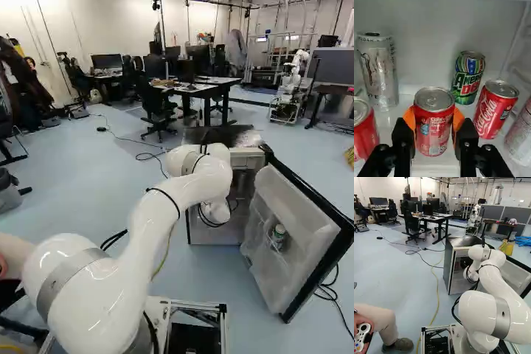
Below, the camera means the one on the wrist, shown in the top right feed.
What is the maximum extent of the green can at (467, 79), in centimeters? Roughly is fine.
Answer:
Estimated 12 centimeters.
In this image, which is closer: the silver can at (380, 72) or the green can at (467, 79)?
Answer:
The closer one is the silver can.
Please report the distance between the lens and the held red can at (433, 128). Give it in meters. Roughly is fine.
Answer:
It's roughly 0.15 meters from the lens.
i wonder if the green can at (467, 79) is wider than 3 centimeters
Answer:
yep
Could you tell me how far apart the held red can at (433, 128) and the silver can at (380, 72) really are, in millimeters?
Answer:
Approximately 149 millimeters.
